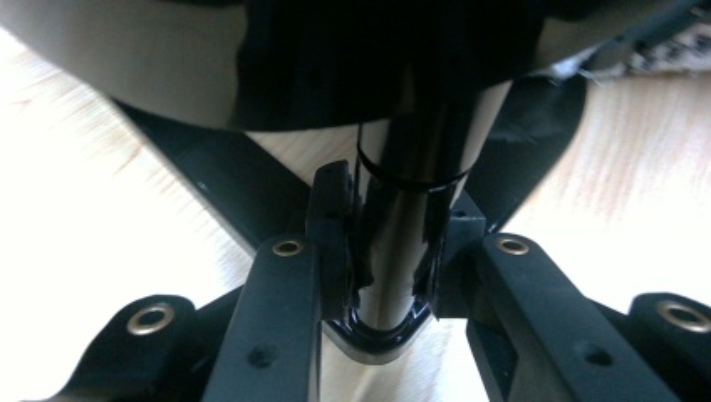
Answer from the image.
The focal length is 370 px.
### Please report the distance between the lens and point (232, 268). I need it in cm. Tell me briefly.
The depth is 12.0 cm.

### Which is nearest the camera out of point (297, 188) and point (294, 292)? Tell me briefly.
It looks like point (294, 292) is nearer.

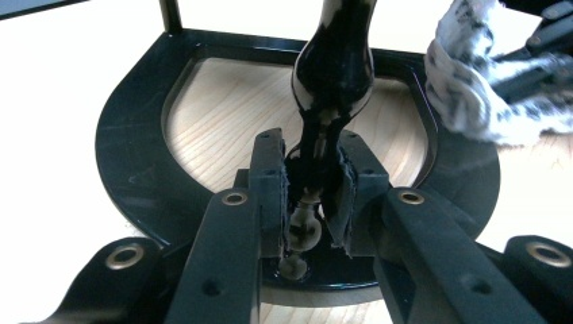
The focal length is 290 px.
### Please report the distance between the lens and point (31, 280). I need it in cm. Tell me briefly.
The depth is 12.9 cm.

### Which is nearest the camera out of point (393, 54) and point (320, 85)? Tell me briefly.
It looks like point (320, 85) is nearer.

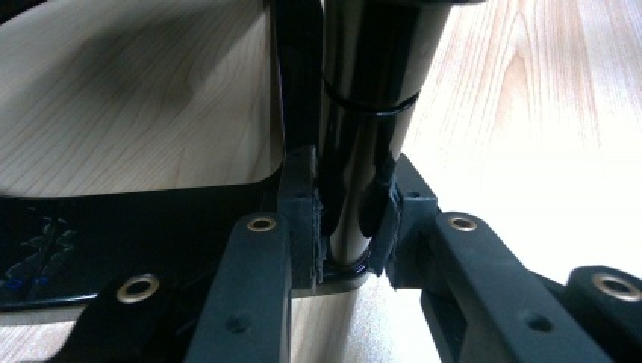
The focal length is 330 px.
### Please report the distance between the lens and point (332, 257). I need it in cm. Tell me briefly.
The depth is 9.5 cm.

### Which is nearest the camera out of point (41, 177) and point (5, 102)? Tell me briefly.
It looks like point (41, 177) is nearer.

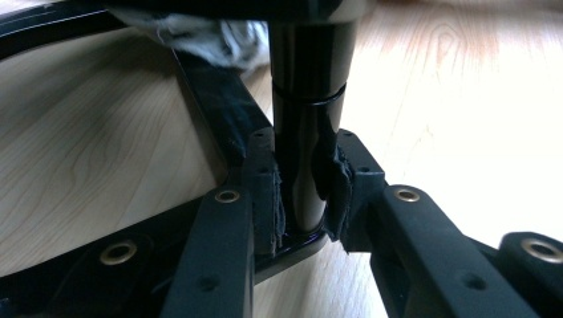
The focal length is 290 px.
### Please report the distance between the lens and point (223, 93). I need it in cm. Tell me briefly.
The depth is 16.2 cm.

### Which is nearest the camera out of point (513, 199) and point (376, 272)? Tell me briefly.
It looks like point (376, 272) is nearer.

